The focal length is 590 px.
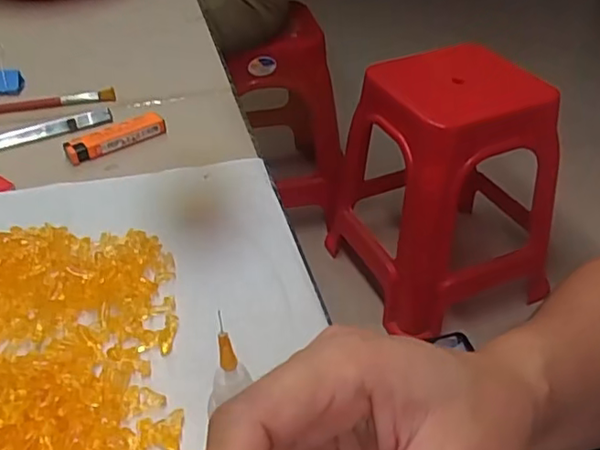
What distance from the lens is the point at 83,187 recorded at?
1.428ft

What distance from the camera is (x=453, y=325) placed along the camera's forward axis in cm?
120.0

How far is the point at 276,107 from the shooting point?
1.596 metres

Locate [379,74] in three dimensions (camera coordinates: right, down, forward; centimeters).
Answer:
(14.6, -27.8, 109.1)

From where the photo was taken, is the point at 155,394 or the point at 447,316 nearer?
the point at 155,394

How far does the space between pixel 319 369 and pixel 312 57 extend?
3.959 ft

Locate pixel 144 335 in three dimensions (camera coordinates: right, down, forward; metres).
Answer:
(-0.084, 0.059, 0.318)

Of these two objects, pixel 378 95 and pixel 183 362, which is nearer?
pixel 183 362

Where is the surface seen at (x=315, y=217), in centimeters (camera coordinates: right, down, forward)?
(3.7, -1.9, 144.1)

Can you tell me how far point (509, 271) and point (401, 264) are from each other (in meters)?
0.239

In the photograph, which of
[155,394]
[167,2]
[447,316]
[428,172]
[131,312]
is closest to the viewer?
[155,394]

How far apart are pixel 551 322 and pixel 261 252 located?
183mm

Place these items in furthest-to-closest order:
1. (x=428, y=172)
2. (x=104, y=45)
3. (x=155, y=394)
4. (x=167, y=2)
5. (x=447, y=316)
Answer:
(x=447, y=316)
(x=428, y=172)
(x=104, y=45)
(x=167, y=2)
(x=155, y=394)

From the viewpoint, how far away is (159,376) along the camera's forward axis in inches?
12.03

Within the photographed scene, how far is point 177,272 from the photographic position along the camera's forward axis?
1.186 feet

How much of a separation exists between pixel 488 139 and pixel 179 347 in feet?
2.607

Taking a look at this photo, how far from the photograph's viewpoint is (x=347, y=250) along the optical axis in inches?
54.30

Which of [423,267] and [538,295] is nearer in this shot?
[423,267]

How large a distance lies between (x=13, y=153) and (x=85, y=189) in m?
0.084

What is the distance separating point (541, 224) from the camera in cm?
119.8

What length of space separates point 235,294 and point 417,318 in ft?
2.942

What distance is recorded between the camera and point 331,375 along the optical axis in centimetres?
15.1

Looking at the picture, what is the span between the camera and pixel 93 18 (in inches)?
31.59
